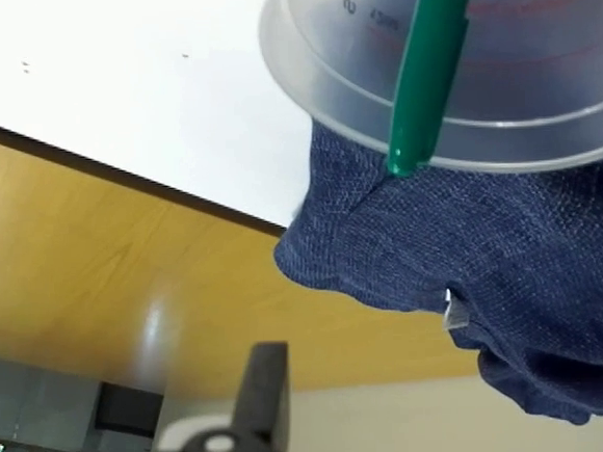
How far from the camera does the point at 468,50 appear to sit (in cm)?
21.1

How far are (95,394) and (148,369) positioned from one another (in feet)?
9.816

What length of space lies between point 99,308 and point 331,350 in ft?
1.222

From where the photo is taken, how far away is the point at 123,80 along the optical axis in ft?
1.553

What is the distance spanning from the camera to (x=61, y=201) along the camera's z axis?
72.1 centimetres

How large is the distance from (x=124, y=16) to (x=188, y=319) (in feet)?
2.662

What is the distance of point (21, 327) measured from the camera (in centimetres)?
160.3

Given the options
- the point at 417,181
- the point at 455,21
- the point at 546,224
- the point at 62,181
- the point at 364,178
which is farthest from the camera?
the point at 62,181

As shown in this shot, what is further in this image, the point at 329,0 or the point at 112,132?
the point at 112,132

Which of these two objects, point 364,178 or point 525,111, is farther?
point 364,178

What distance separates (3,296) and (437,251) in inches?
40.29

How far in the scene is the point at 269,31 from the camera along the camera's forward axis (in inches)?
7.32

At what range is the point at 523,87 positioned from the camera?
0.206 m

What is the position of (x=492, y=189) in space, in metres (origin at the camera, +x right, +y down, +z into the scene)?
(0.092, -0.017, 0.367)

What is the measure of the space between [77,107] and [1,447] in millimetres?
5004

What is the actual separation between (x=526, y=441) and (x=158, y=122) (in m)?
0.735

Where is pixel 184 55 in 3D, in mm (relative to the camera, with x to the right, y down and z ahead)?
(-63, -92, 427)

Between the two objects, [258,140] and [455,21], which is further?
[258,140]

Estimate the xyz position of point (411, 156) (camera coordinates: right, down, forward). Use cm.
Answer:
(2.9, -1.8, 20.2)

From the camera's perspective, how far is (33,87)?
0.510 meters

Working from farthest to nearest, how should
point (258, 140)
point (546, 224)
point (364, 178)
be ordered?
point (258, 140) > point (364, 178) > point (546, 224)

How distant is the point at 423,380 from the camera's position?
4.321ft

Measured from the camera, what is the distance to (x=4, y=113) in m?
0.562
